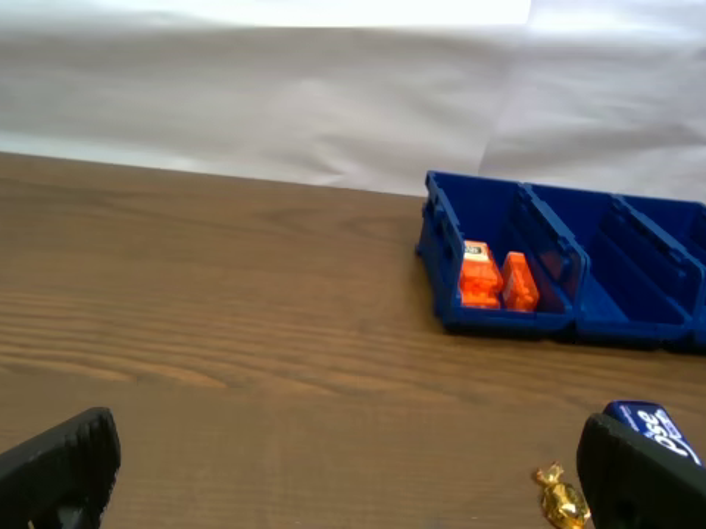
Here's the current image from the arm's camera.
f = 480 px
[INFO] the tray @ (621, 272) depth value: 472 millimeters
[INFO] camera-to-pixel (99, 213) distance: 495 millimeters
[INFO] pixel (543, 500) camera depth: 279 millimeters
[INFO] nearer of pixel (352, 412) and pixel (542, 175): pixel (352, 412)
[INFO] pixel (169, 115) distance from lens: 584 millimeters
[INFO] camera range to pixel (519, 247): 471 millimeters
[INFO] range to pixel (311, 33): 543 millimeters
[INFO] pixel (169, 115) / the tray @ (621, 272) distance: 538 millimeters
